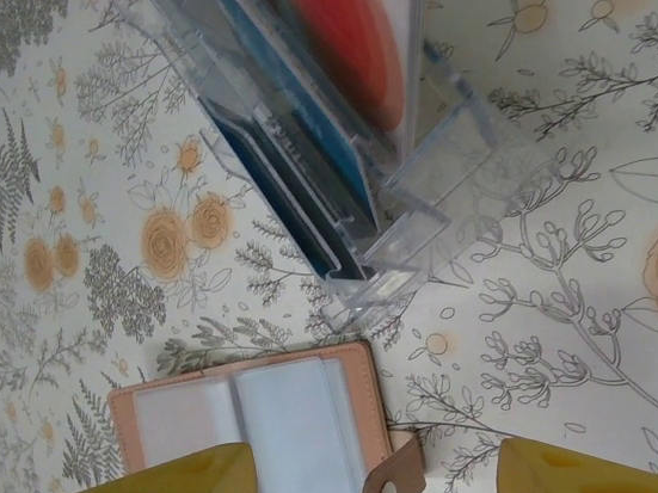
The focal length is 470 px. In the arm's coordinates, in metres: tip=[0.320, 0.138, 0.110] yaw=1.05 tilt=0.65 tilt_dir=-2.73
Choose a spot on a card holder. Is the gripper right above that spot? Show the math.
Card holder: at (284, 402)
Where the gripper would land: (506, 363)
Error right in the image ≈ -0.101 m
Error up in the image ≈ -0.028 m
Image right, in the arm's axes = (cos(yaw), sin(yaw)) = (cos(1.05), sin(1.05)) = (0.498, 0.867)
Image up, in the arm's axes = (-sin(yaw), cos(yaw)) = (-0.867, 0.498)
Move = error right × image right + error up × image up = -0.101 × (0.498, 0.867) + (-0.028) × (-0.867, 0.498) = (-0.026, -0.102) m
Goal = tip + move = (0.320, 0.138) + (-0.026, -0.102) = (0.294, 0.036) m
Distance to move = √((-0.026)² + (-0.102)²) = 0.105 m
Lined up (within 0.02 m)? 0.105 ≥ 0.02, so no
